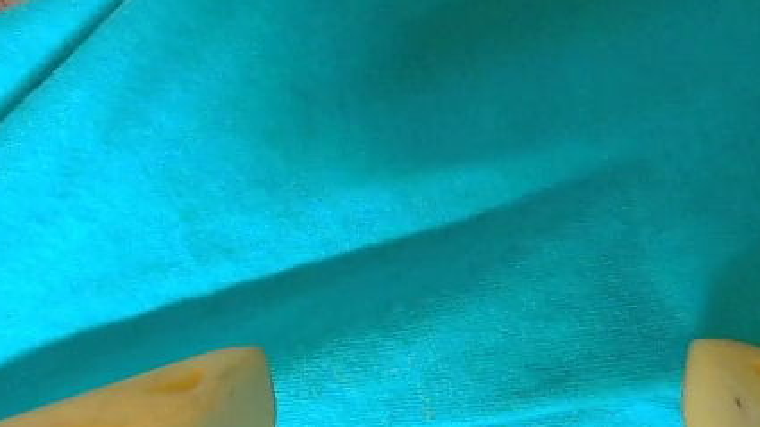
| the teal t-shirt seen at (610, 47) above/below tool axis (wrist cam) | up 4 centimetres |
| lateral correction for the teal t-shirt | right 2 centimetres |
